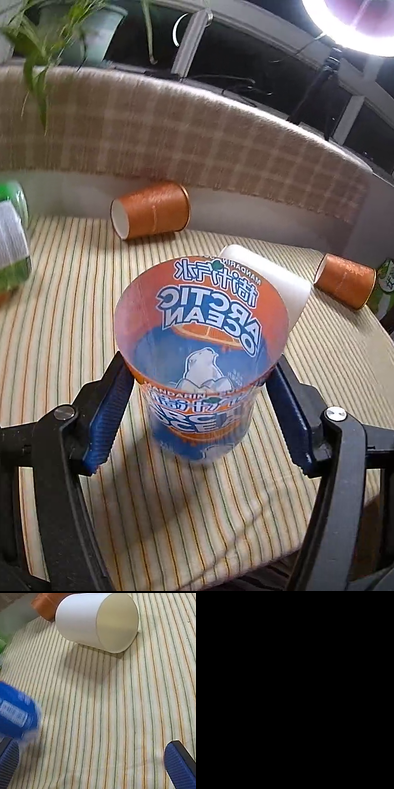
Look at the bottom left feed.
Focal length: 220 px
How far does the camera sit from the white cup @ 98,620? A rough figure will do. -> It's 9 inches away.
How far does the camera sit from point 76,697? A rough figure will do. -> It's 11 inches away.
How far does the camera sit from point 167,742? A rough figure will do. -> It's 7 inches away.
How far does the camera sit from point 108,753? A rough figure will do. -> It's 8 inches away.
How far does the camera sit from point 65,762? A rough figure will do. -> It's 9 inches away.
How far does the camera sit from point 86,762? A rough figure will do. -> It's 8 inches away.
